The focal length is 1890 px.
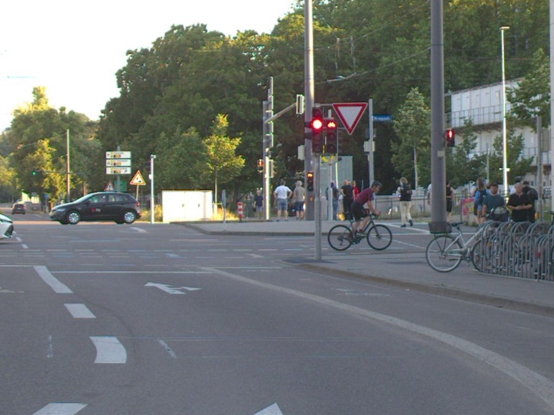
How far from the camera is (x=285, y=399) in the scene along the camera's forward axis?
12.7 meters

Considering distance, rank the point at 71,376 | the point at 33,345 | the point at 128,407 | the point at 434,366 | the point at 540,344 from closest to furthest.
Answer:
the point at 128,407 < the point at 71,376 < the point at 434,366 < the point at 33,345 < the point at 540,344

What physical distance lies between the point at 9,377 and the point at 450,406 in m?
3.38

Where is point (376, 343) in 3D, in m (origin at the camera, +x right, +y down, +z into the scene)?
(0.94, 1.27, 17.80)

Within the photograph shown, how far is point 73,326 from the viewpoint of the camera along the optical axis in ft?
63.7

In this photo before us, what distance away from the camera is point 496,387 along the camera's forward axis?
13727mm

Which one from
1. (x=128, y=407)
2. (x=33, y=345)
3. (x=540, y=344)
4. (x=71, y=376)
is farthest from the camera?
(x=540, y=344)

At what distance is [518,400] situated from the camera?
1283 cm

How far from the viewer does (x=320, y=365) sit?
1540cm

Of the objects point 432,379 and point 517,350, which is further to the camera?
point 517,350

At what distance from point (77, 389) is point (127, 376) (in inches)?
41.0

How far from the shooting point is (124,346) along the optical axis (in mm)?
17170

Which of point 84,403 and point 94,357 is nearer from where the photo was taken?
point 84,403

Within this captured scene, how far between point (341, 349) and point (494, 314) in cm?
615

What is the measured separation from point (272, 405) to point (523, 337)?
6.92m

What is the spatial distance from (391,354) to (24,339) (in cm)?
355

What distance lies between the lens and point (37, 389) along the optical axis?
1316cm

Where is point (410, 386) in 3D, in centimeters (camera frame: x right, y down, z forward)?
(97, 129, 1368)

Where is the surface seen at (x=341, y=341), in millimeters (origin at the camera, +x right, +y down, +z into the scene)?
(616, 1267, 18076)

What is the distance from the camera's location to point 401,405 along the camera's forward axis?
12.4 metres

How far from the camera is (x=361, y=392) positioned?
13186mm

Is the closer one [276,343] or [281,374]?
[281,374]

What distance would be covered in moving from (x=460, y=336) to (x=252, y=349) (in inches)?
111
